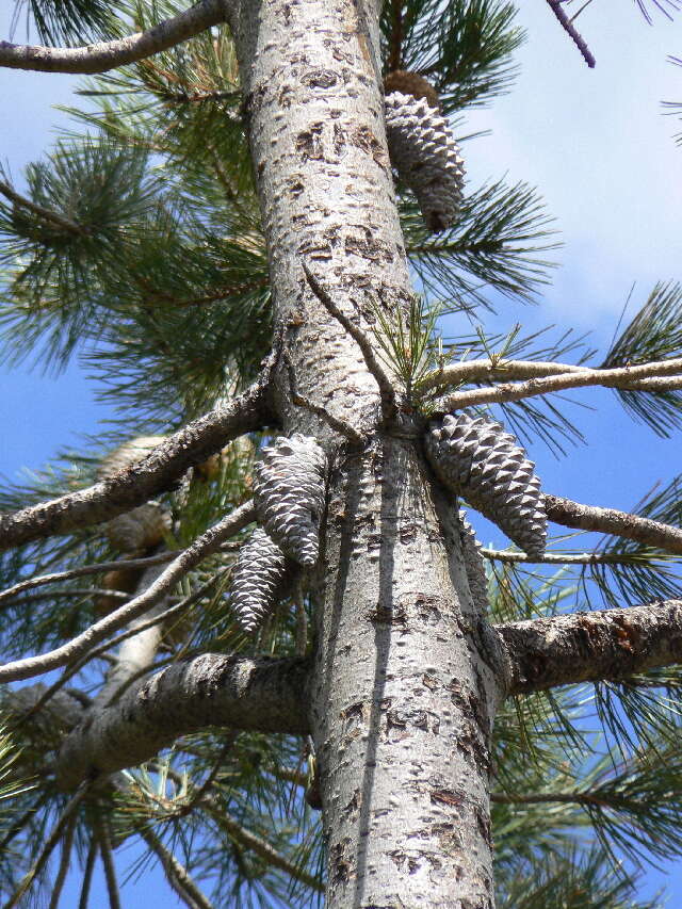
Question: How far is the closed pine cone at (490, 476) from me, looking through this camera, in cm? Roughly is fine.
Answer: approx. 98 cm

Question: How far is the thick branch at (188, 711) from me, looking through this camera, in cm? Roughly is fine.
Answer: approx. 110 cm

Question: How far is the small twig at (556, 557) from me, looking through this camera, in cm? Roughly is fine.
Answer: approx. 128 cm

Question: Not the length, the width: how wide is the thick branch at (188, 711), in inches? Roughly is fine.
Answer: approx. 2 in

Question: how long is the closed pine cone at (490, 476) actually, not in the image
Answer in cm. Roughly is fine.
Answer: approx. 10 cm

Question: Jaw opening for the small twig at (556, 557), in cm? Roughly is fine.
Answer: approx. 1 cm

